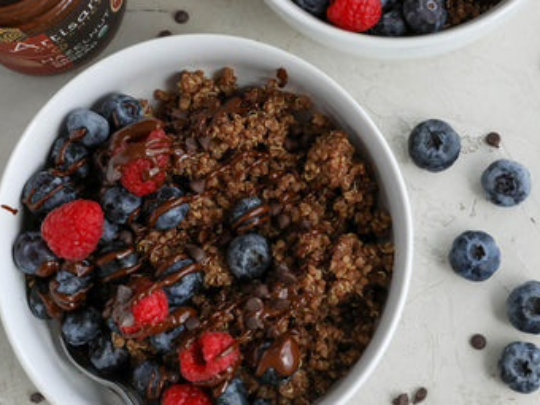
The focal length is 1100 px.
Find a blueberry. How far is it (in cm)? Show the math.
Position in the image: (46, 192)
Edge pixels: (21, 196), (72, 188)
Size in the image = sqrt((72 - 21)^2 + (196 - 188)^2) = 52 px
Real size: about 1.6 cm
Depth = focal length * real size / size in the image = 1100 * 1.6 / 52 = 33.8 cm
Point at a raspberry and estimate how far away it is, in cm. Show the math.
Position in the image: (145, 165)
Edge pixels: (134, 192), (162, 131)
Size in the image = sqrt((162 - 134)^2 + (192 - 131)^2) = 67 px
Real size: about 2.0 cm
Depth = focal length * real size / size in the image = 1100 * 2.0 / 67 = 32.8 cm
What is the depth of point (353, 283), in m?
0.34
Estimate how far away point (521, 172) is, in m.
0.37
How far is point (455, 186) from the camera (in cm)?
37.3
